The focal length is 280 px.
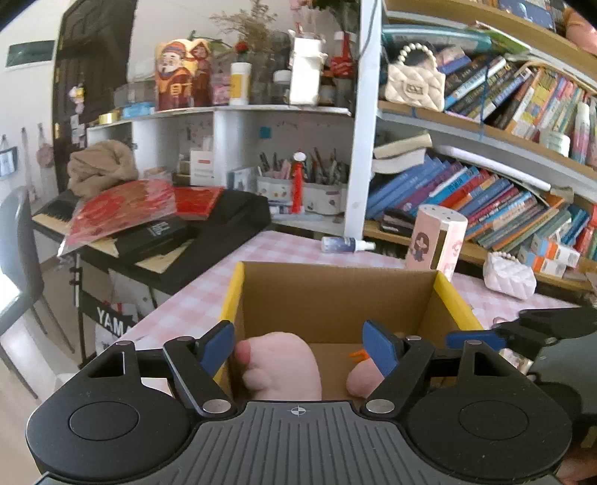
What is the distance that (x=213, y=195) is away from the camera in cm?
67.5

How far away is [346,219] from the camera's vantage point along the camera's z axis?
59.7cm

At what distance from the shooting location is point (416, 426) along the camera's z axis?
5.0 centimetres

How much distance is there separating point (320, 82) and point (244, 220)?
378mm

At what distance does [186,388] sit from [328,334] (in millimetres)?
282

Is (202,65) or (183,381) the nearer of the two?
(183,381)

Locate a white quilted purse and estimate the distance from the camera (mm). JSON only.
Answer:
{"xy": [509, 274], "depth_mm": 442}

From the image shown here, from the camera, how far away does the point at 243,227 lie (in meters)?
0.609

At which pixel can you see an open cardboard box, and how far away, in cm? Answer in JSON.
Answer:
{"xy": [336, 295], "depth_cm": 30.9}

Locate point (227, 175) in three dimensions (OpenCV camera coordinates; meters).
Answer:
(-0.216, -0.242, 0.782)

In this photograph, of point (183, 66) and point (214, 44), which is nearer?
point (183, 66)

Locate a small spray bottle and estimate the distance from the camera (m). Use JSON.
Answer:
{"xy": [347, 244], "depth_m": 0.572}

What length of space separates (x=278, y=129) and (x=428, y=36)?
57.7 centimetres

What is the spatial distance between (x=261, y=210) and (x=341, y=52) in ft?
1.471

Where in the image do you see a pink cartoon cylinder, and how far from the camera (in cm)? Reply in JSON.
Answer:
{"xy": [437, 239], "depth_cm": 35.3}

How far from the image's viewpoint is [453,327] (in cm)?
25.4

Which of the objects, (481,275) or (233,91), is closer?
(481,275)

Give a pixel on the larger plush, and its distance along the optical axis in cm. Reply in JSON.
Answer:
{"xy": [280, 369], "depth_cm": 22.8}

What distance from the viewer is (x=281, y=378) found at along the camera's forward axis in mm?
224

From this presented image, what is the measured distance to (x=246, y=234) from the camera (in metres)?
0.619

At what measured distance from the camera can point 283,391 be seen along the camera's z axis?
21.8 cm

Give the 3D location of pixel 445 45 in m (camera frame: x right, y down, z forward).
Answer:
(0.311, -0.453, 0.404)
